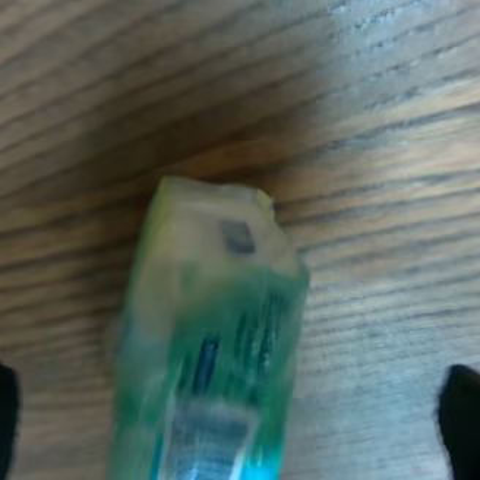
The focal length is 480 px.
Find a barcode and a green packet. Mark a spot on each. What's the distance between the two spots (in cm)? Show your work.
Barcode: at (211, 428), depth ≈ 7.7 cm
Green packet: at (220, 280), depth ≈ 7.8 cm
Gap in the image plane ≈ 2.4 cm
Depth gap = 7.8 − 7.7 = 0.1 cm
Straight-line distance = √(gap in the image plane² + depth gap²) = √(2.4² + 0.1²) = 2.4 cm
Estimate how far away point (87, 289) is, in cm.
12.8
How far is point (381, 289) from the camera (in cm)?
12.1
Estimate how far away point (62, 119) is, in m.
0.115
